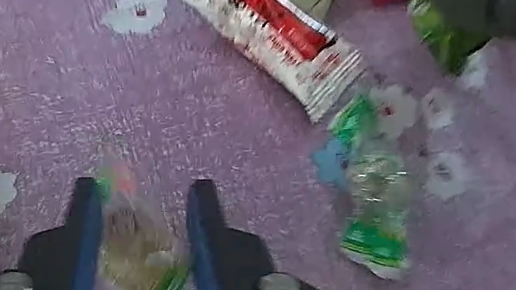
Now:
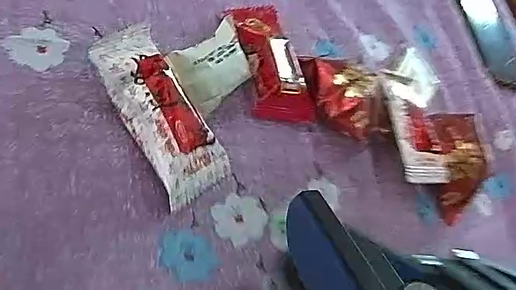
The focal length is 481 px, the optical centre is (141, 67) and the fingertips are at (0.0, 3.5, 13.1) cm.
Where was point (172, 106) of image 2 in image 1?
[280, 18]
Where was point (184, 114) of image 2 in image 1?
[295, 22]
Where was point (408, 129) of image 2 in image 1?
out of view
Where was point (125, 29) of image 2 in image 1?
out of view
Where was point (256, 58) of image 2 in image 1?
out of view
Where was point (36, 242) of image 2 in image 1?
[185, 196]
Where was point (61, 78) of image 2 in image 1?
[168, 33]
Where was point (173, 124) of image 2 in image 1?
[287, 35]
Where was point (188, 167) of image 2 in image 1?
[317, 73]
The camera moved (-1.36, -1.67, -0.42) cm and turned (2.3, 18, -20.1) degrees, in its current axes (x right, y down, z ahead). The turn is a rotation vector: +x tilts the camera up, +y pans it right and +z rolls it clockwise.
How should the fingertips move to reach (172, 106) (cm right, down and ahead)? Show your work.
In image 1: (280, 18)
Lens distortion: small
With the camera's turn undone = (280, 18) rotated by (-2.3, -18, 20.1) degrees = (133, 62)
Parallax in y = 62 - 106 = -44 px
Pixels from centre = 62 - 67 = -5 px
Depth = (focal length · move down - pixels from centre · move ahead) / parallax = (481 · (-1.67) - (-5) · (-0.42)) / (-44) = (-803.27 - 2.1) / (-44) = -805.37 / (-44) = 18.3 cm
Right of the camera = (x - centre x) · depth / focal length = (172 - 141) · 18.3 / 481 = 1.2 cm
Down from the camera = (y - centre y) · depth / focal length = (106 - 67) · 18.3 / 481 = 1.5 cm
Offset = (right, down, depth) - fingertips = (1.2, 1.5, 18.3) - (0.0, 3.5, 13.1) = (1.2, -2.0, 5.2) cm
Between the fingers? no
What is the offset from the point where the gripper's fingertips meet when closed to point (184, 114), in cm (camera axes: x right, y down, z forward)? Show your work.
In image 1: (295, 22)
Lens distortion: small
With the camera's turn undone = (295, 22) rotated by (-2.3, -18, 20.1) degrees = (144, 70)
Parallax in y = 70 - 114 = -44 px
Pixels from centre = 70 - 67 = 3 px
Depth = (focal length · move down - pixels from centre · move ahead) / parallax = (481 · (-1.67) - 3 · (-0.42)) / (-44) = (-803.27 - (-1.26)) / (-44) = -802.01 / (-44) = 18.2 cm
Right of the camera = (x - centre x) · depth / focal length = (184 - 141) · 18.2 / 481 = 1.6 cm
Down from the camera = (y - centre y) · depth / focal length = (114 - 67) · 18.2 / 481 = 1.8 cm
Offset = (right, down, depth) - fingertips = (1.6, 1.8, 18.2) - (0.0, 3.5, 13.1) = (1.6, -1.7, 5.1) cm
Between the fingers? no
